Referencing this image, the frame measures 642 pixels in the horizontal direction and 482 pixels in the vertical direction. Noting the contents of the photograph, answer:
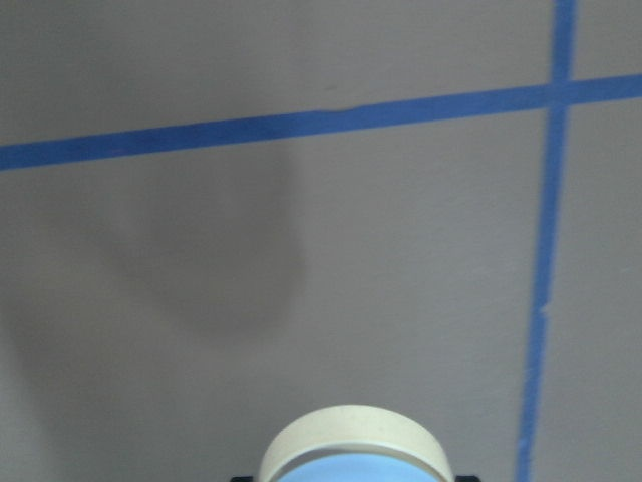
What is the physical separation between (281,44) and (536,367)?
0.200m

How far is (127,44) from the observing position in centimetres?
18.0

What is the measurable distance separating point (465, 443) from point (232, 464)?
0.423ft

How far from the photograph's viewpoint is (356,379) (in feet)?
0.786

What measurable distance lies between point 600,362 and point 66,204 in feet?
0.892

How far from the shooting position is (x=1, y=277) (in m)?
0.208

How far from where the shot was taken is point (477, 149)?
20.4 centimetres

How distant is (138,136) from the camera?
192 millimetres

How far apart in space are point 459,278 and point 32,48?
0.673 feet

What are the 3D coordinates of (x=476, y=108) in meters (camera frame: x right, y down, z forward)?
(0.066, -0.057, 0.198)

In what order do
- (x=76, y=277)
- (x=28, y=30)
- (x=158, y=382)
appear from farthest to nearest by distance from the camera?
(x=158, y=382)
(x=76, y=277)
(x=28, y=30)

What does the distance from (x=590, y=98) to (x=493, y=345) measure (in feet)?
0.405

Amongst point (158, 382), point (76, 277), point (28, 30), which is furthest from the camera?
point (158, 382)

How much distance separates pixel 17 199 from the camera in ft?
0.646

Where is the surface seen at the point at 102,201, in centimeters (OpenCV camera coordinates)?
(-9.4, -1.8, 20.0)

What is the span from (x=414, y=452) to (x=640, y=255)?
17.2 centimetres

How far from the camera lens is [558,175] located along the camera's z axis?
8.27 inches

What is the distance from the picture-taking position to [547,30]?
18.9cm

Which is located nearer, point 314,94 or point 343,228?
point 314,94

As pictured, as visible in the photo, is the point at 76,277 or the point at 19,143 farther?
the point at 76,277

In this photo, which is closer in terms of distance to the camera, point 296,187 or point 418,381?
point 296,187

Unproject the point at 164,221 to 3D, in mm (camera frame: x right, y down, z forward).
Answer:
(-69, -9, 205)

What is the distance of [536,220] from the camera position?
0.711 ft
